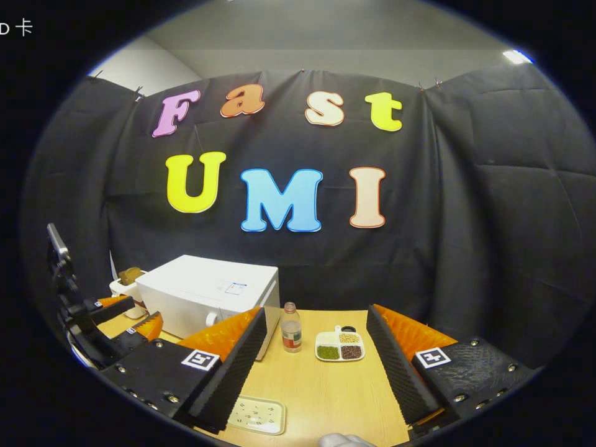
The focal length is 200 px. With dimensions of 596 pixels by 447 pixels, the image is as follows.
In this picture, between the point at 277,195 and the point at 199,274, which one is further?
the point at 277,195

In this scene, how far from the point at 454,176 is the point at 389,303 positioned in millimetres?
745

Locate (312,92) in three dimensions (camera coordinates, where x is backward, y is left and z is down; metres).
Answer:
(-0.780, -0.053, -0.730)

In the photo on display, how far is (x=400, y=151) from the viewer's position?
31.07 inches

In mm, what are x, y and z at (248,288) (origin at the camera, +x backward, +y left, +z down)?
(-506, 140, 201)

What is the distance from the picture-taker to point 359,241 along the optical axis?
838 mm

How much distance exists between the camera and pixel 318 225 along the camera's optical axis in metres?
0.845

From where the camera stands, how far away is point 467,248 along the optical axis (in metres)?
0.555

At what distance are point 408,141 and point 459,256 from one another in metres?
0.640

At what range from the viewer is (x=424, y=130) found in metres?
0.741

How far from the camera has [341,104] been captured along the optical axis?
784 mm

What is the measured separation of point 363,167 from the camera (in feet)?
2.667

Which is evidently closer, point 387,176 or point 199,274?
point 199,274

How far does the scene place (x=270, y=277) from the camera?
0.598m

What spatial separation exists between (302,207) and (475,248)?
0.747m

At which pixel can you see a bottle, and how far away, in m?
(290, 336), 0.478 m

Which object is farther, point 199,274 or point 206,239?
point 206,239

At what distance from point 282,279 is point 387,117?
101.9 cm
